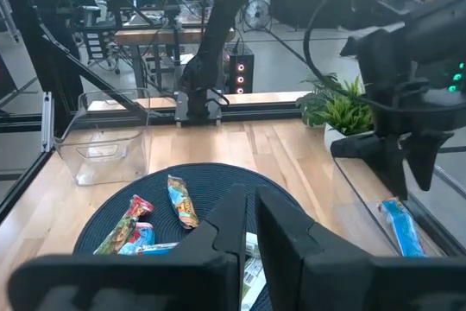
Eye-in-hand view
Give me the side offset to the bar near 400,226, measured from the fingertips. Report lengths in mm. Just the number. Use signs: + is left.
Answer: -269
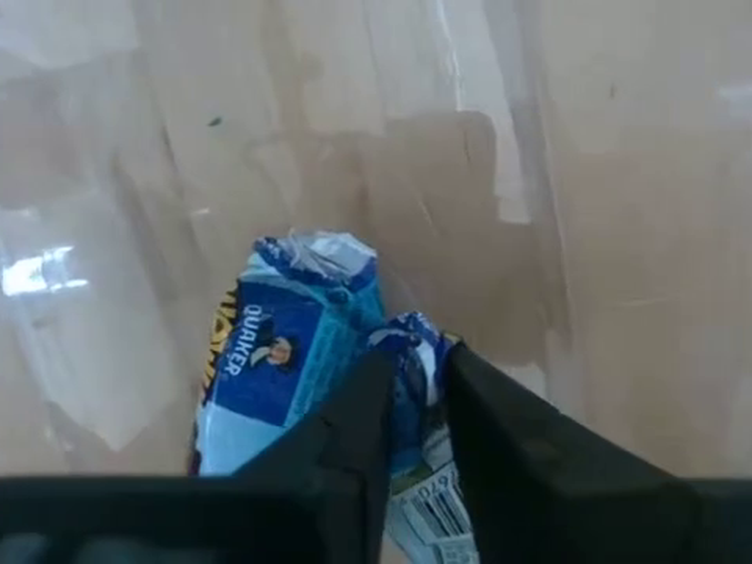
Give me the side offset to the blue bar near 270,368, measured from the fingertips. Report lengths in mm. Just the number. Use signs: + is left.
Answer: 31
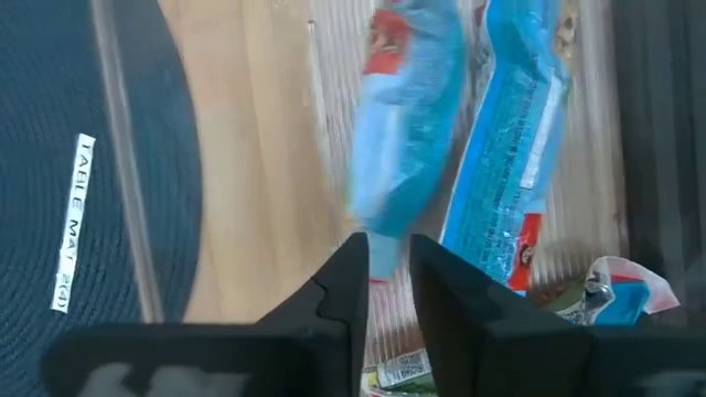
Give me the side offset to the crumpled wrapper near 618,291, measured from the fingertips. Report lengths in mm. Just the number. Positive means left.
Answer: -85
